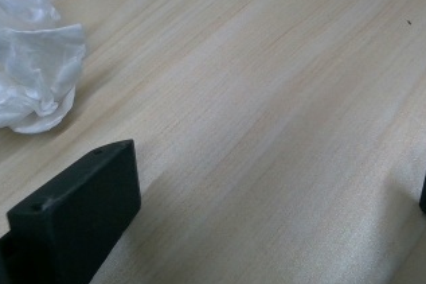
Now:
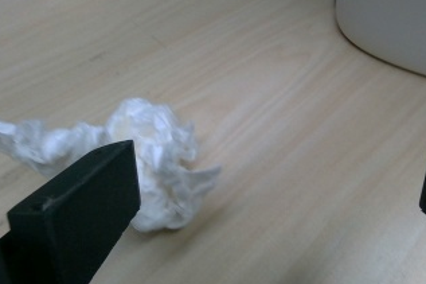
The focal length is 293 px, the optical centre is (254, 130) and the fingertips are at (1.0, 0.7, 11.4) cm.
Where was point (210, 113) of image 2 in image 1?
out of view
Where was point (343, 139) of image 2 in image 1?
[286, 13]
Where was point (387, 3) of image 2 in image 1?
out of view
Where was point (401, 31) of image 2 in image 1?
out of view
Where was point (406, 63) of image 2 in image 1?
out of view
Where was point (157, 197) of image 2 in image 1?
out of view
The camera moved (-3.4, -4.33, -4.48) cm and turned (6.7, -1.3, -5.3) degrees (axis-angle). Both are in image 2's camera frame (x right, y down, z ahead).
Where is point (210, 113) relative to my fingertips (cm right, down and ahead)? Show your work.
In image 1: out of view, so can't triangulate
Depth ≈ 19.6 cm
Right of the camera = (x − centre x) × depth / focal length = (210 − 254) × 19.6 / 293 = -2.9 cm
Down from the camera = (y − centre y) × depth / focal length = (113 − 130) × 19.6 / 293 = -1.1 cm
From the fingertips = (right, down, depth) − fingertips = (-2.9, -1.1, 19.6) − (1.0, 0.7, 11.4) = (-3.9, -1.8, 8.2) cm
Would the fingertips close on that exact spot? no
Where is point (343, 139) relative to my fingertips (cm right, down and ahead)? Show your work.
In image 1: (286, 13)
Lens distortion: small
Without the rotation = (286, 13) rotated by (-6.7, 1.3, 5.3) degrees = (300, 54)
Disparity in y = 54 − 139 = -85 px
Pixels from centre = 54 − 130 = -76 px
Depth = (focal length × move down − pixels from centre × move ahead) / disparity = (293 × (-4.33) − (-76) × (-4.48)) / (-85) = (-1268.69 − 340.48) / (-85) = -1609.17 / (-85) = 18.9 cm
Right of the camera = (x − centre x) × depth / focal length = (343 − 254) × 18.9 / 293 = 5.7 cm
Down from the camera = (y − centre y) × depth / focal length = (139 − 130) × 18.9 / 293 = 0.6 cm
From the fingertips = (right, down, depth) − fingertips = (5.7, 0.6, 18.9) − (1.0, 0.7, 11.4) = (4.7, -0.1, 7.5) cm
Would the fingertips close on that exact spot? no
